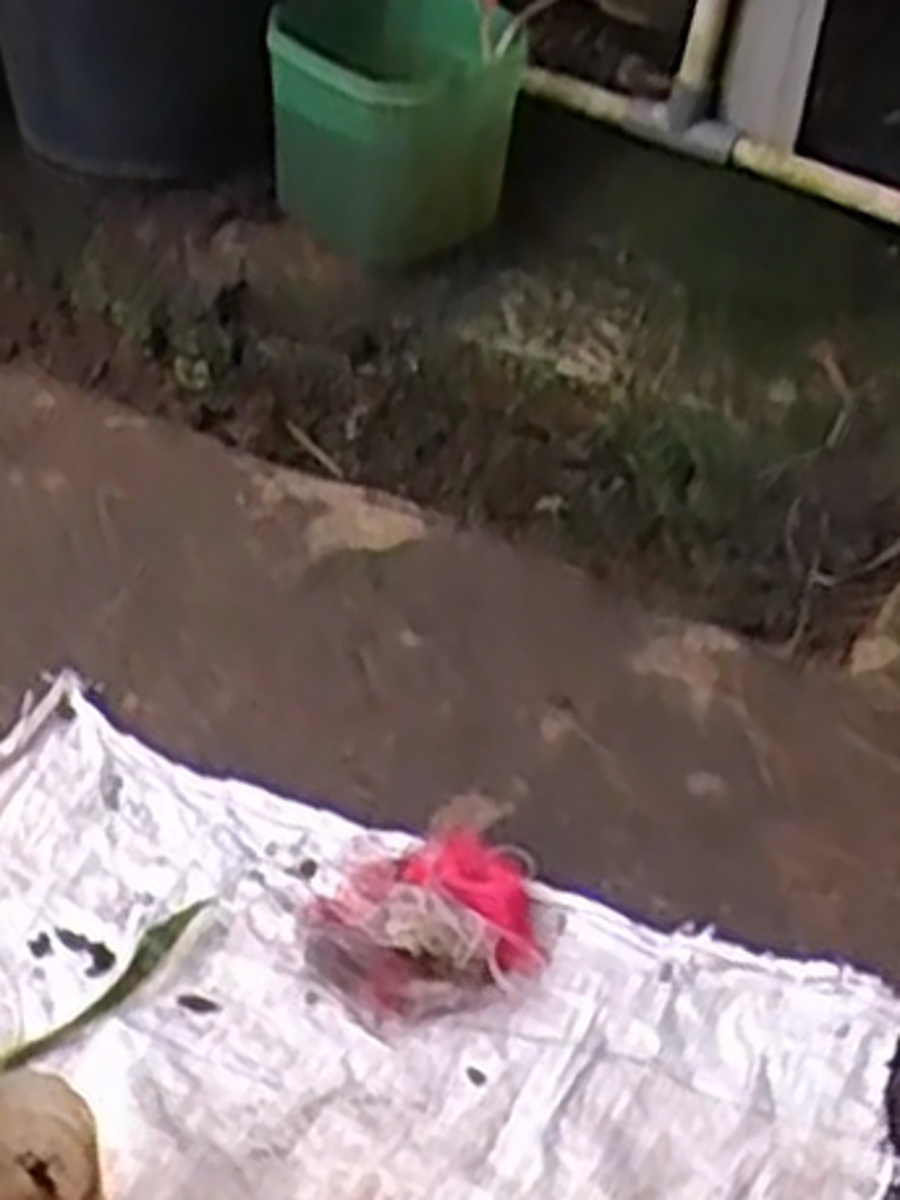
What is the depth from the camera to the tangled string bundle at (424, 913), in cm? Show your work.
Edge pixels: (310, 963), (531, 883)
Real size parallel to the image plane ≈ 11.3 cm
Size in pixels = √((531 - 310)² + (963 - 883)²) = 235 px
Focal length ≈ 1760 px
Depth = focal length · real size / size in pixels = 1760 · 11.3 / 235 = 84.6 cm
